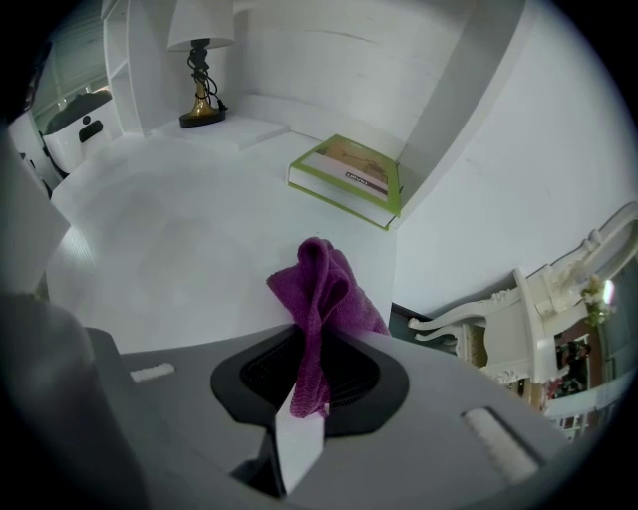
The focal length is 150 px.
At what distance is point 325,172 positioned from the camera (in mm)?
191

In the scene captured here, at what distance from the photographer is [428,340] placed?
33.32 inches

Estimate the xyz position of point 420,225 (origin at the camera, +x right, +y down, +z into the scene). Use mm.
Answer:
(351, -84, 452)

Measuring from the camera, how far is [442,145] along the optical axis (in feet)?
0.402

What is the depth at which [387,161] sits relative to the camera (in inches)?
11.34

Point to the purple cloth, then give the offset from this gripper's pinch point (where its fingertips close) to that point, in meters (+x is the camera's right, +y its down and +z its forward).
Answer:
[324, 284], offset (0.012, -0.029, -0.003)

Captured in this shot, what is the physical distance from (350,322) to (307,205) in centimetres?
14.5

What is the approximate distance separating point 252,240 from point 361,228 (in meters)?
0.132

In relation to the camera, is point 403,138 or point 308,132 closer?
point 403,138

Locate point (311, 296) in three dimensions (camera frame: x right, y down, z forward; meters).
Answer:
(-0.004, 0.032, 0.103)

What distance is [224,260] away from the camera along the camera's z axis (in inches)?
5.01

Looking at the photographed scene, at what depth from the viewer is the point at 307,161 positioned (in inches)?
7.71

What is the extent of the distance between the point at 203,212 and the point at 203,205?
1.2cm

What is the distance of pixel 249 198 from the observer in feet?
0.571

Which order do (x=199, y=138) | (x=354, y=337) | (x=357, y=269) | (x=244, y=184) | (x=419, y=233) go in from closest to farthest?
1. (x=354, y=337)
2. (x=357, y=269)
3. (x=244, y=184)
4. (x=199, y=138)
5. (x=419, y=233)

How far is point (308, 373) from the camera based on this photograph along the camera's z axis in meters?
0.094

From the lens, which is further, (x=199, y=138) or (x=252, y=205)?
(x=199, y=138)

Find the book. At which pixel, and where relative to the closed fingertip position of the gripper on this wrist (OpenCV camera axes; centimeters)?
(348, 177), offset (5.1, -15.6, 9.2)

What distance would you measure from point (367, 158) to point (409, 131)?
0.495 feet
